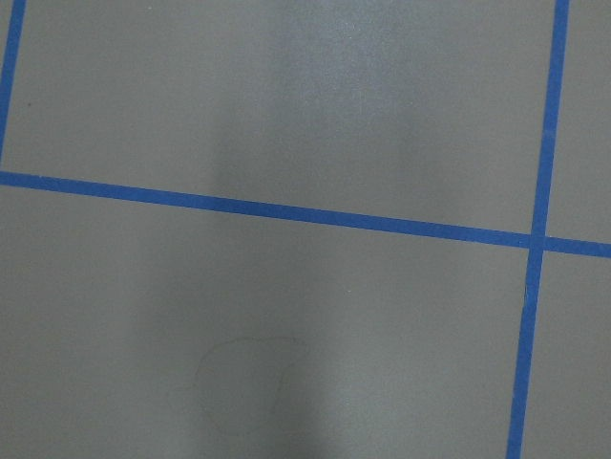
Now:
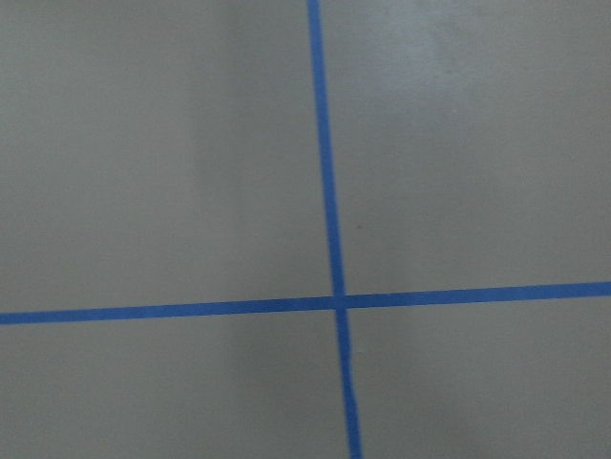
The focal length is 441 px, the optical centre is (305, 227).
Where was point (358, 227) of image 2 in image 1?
[28, 104]
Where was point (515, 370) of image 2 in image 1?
[143, 272]
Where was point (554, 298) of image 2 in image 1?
[195, 210]
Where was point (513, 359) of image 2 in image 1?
[144, 261]
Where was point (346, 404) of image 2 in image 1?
out of view
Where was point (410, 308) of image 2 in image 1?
[59, 195]
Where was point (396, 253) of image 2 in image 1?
[59, 138]
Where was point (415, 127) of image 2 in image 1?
[107, 16]
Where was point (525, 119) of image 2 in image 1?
[210, 32]
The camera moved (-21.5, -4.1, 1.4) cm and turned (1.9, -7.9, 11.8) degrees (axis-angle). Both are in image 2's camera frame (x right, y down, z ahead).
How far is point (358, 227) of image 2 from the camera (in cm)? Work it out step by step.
Match in image 1: (28, 104)
Lens distortion: small
Without the rotation = (28, 104) rotated by (-1.9, 7.9, -11.8) degrees = (92, 176)
Shift in x = 92 − 358 = -266 px
Pixels from centre = 92 − 305 = -213 px
Depth = (focal length × move right − pixels from centre × move ahead) / shift = (441 × (-21.5) − (-213) × 1.4) / (-266) = (-9481.5 − (-298.2)) / (-266) = -9183.3 / (-266) = 34.5 cm
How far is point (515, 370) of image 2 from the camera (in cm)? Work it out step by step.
Match in image 1: (143, 272)
Lens distortion: small
Without the rotation = (143, 272) rotated by (-1.9, 7.9, -11.8) degrees = (222, 310)
Shift in x = 222 − 515 = -293 px
Pixels from centre = 222 − 305 = -83 px
Depth = (focal length × move right − pixels from centre × move ahead) / shift = (441 × (-21.5) − (-83) × 1.4) / (-293) = (-9481.5 − (-116.2)) / (-293) = -9365.3 / (-293) = 32.0 cm
